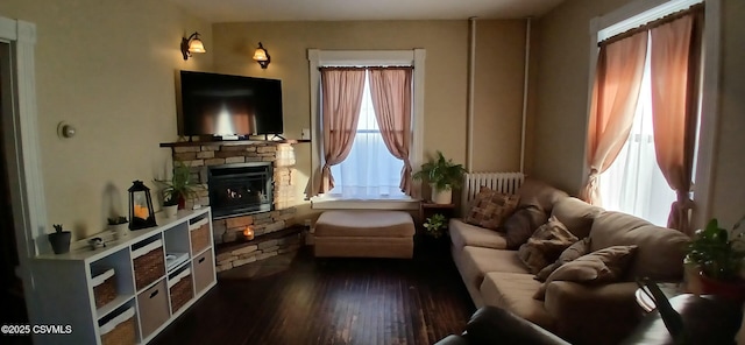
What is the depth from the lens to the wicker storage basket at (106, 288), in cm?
221.5
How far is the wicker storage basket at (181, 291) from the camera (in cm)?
283.6
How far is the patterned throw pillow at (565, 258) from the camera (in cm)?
235.5
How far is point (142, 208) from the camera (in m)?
2.64
